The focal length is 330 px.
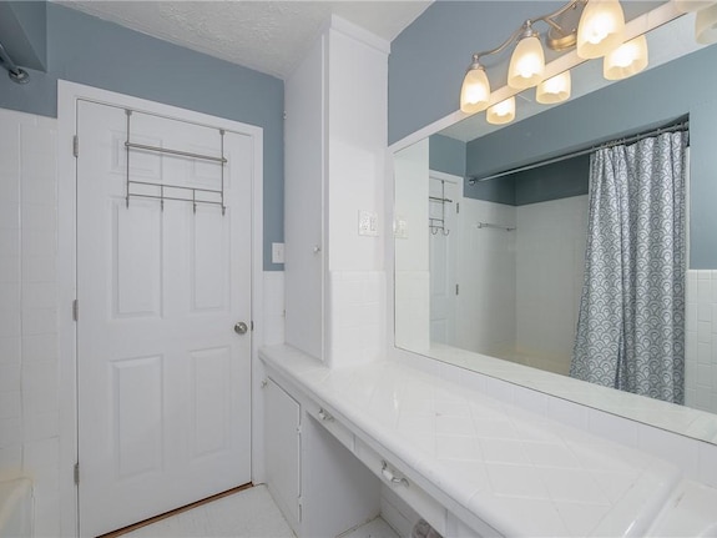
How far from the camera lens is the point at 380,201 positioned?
5.73ft

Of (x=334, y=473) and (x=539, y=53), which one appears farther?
(x=334, y=473)

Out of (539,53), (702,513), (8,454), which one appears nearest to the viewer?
(702,513)

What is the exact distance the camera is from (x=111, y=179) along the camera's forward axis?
1615 millimetres

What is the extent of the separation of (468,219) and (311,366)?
3.34 ft

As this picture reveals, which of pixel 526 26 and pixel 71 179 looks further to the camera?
pixel 71 179

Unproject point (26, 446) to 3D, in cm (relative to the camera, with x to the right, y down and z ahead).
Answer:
(-143, 76, 145)

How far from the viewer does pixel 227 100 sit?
189cm

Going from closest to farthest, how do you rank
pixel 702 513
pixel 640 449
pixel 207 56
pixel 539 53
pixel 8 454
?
1. pixel 702 513
2. pixel 640 449
3. pixel 539 53
4. pixel 8 454
5. pixel 207 56

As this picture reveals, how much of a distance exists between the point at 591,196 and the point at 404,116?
98 cm

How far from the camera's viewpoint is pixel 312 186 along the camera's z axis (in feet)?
5.62

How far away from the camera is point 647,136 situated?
0.87 m

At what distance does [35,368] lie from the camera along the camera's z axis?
147 centimetres

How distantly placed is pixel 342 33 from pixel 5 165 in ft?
5.17

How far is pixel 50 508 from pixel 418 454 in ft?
5.72

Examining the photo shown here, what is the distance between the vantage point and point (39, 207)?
1.47 meters

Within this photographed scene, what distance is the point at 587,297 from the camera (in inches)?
40.2

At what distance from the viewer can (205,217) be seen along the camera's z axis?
182cm

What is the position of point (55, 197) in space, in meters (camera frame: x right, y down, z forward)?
(-1.35, -0.32, 1.50)

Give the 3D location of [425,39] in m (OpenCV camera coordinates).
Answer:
(0.32, -1.08, 1.52)

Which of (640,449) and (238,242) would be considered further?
(238,242)

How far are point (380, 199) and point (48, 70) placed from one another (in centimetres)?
160

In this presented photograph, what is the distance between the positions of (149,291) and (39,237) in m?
0.47
